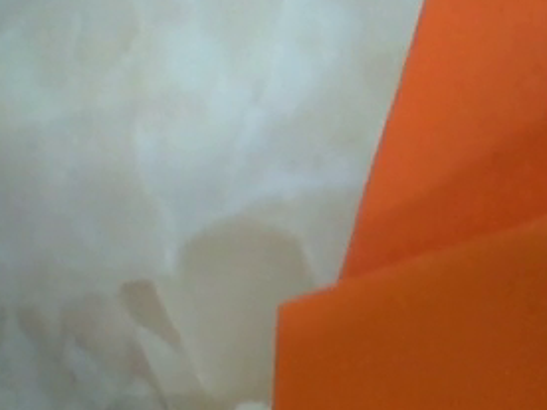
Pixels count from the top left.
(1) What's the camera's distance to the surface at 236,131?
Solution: Around 96 mm.
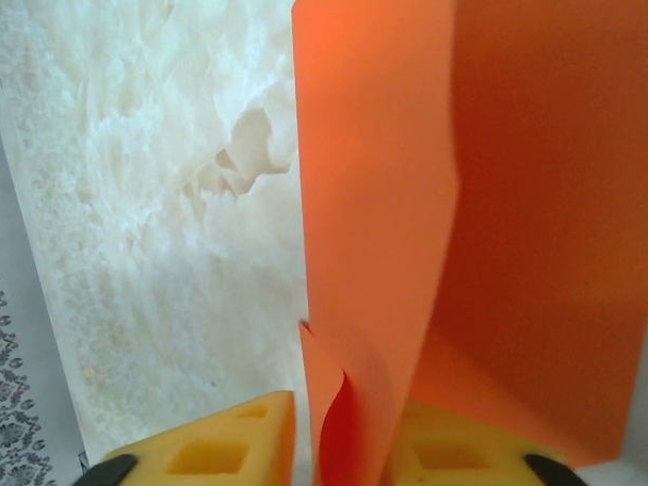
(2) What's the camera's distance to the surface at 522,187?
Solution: Around 84 mm.
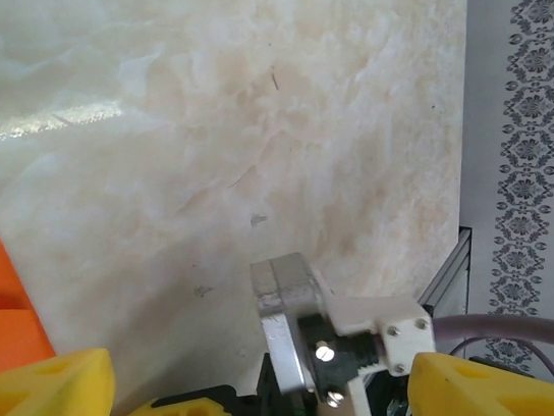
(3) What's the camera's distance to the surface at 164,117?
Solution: Around 172 mm.
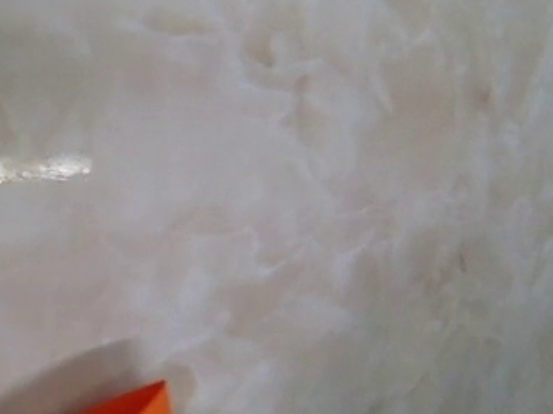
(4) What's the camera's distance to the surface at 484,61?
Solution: Around 317 mm.
